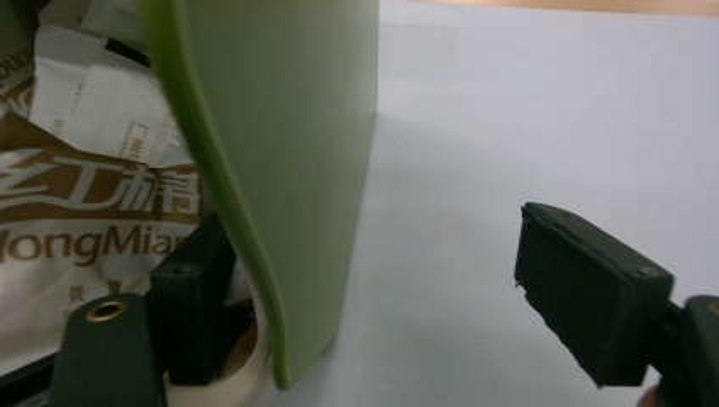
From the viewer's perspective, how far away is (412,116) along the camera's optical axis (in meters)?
0.197

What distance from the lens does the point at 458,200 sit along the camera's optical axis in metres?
0.164

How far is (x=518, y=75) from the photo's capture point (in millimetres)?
214

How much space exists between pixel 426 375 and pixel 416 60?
0.178m

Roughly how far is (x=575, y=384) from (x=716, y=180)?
12.3 centimetres

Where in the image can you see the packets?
(83,211)

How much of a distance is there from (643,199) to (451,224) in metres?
0.087

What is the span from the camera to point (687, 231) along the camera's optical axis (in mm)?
151

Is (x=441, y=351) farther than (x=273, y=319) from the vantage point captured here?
Yes

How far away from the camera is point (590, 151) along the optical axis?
0.585ft

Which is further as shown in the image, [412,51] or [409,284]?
[412,51]

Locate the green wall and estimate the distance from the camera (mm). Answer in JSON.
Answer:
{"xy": [289, 153], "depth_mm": 56}

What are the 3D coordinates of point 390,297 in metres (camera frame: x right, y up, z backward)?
(0.012, -0.036, -0.140)

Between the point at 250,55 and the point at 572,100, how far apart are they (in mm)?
212

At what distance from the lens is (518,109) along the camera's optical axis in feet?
0.646

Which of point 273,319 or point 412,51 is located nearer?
point 273,319

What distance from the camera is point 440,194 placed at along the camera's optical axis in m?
0.167

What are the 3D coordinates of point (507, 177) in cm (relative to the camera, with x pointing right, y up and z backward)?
(6.9, 1.2, -17.1)

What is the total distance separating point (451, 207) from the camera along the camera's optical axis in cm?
16.2
